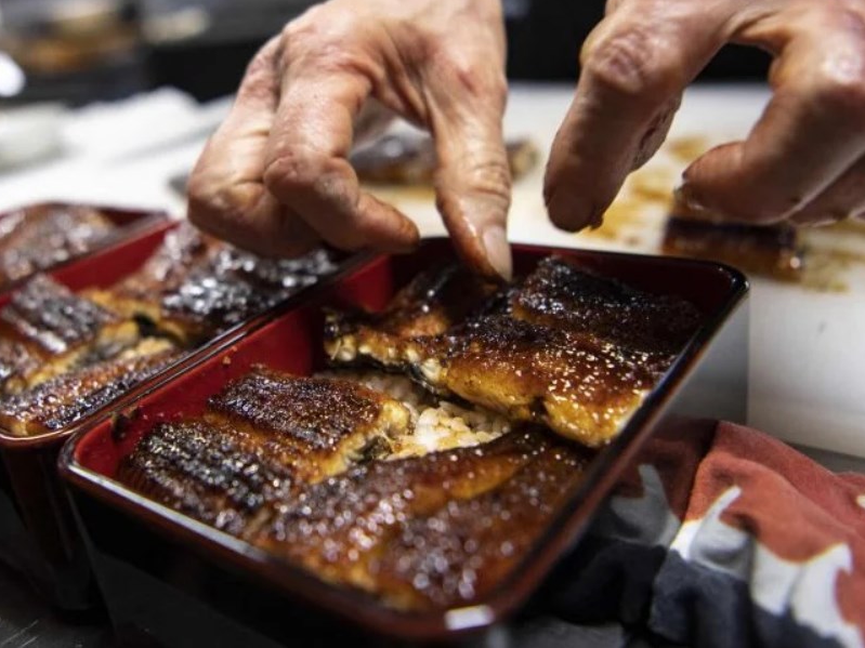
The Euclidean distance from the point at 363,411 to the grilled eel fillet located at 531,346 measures 6 cm.
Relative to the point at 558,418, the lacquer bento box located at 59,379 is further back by 7 cm.
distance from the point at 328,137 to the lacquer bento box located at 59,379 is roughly 13 cm
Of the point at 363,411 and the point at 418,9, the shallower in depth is the point at 363,411.
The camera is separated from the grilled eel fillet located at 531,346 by 35 cm.
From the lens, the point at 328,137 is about 39 cm away.
